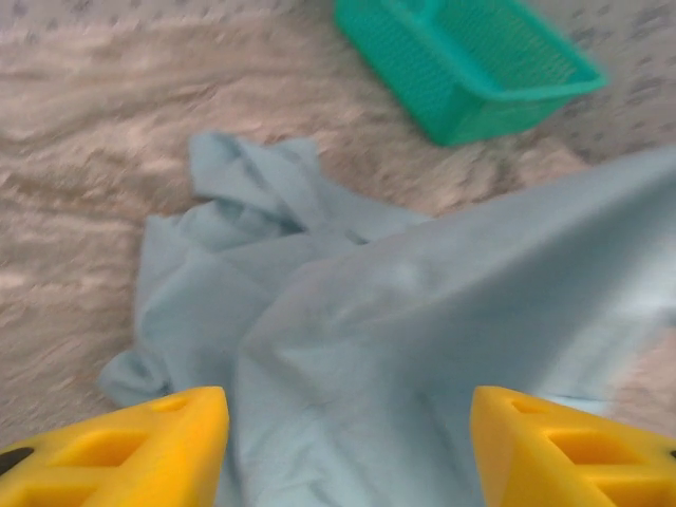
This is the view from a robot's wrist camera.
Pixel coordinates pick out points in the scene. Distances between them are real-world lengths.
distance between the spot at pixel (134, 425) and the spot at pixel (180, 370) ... 18.0 cm.
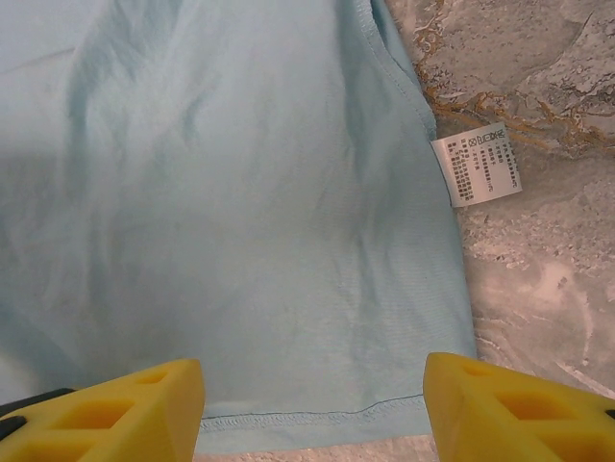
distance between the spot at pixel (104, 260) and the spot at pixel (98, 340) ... 5.1 cm.
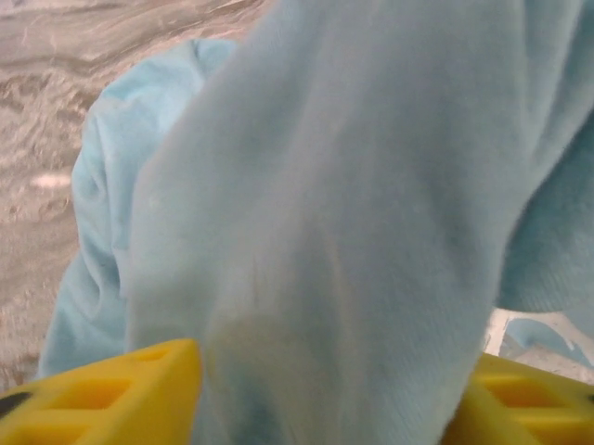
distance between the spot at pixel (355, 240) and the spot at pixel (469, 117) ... 2.7 cm.
